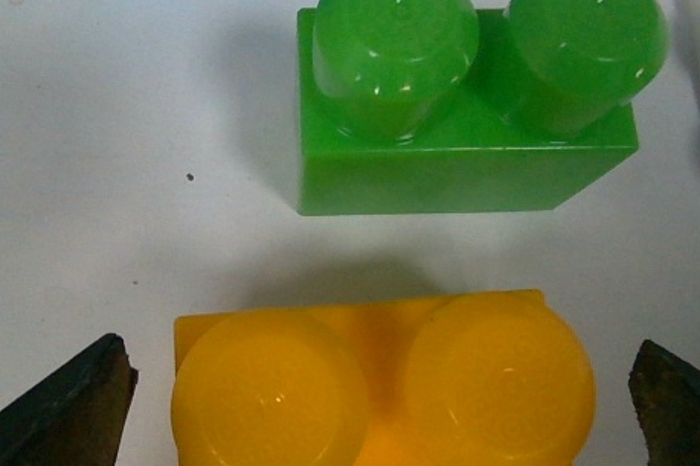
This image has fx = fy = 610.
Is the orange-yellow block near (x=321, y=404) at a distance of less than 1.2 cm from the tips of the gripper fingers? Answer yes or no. no
